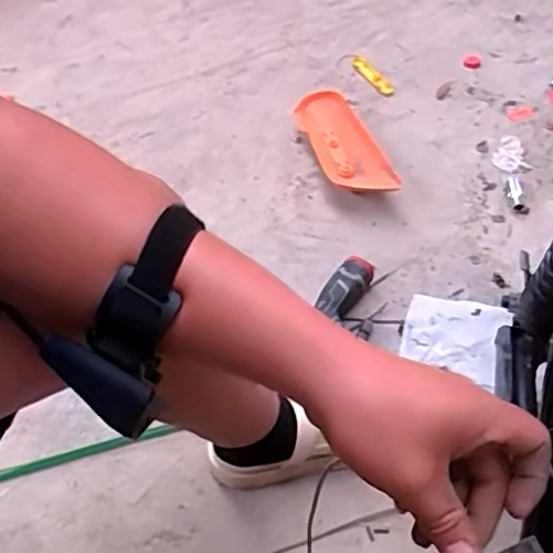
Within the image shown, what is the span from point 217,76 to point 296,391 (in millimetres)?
1333

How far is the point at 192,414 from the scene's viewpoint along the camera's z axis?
659 mm

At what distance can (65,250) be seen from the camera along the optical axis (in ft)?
1.110

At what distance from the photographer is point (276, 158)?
1.332 meters

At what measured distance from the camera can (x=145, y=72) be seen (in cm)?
166.0

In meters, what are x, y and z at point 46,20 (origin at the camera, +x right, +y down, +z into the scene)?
(-0.614, -0.688, 1.808)

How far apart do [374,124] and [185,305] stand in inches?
43.76

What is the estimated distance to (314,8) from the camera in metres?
1.736

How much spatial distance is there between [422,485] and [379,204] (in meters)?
0.927

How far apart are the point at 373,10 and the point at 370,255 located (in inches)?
33.40

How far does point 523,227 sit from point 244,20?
938 mm

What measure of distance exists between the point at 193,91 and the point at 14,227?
1.292m

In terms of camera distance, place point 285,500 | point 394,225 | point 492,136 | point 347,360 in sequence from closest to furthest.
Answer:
point 347,360 < point 285,500 < point 394,225 < point 492,136

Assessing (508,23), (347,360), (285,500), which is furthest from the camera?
(508,23)

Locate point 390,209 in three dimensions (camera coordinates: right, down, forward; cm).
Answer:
(21.2, -12.5, 119.2)

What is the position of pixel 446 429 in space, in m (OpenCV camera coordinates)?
(0.084, 0.076, 0.311)

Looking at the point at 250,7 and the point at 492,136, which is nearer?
the point at 492,136

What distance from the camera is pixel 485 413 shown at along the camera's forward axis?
0.321m

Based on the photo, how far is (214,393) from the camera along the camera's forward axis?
64.8 centimetres

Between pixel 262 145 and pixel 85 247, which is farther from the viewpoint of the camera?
pixel 262 145

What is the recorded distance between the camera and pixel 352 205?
3.972 feet

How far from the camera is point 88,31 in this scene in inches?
69.83

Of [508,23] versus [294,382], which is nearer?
[294,382]
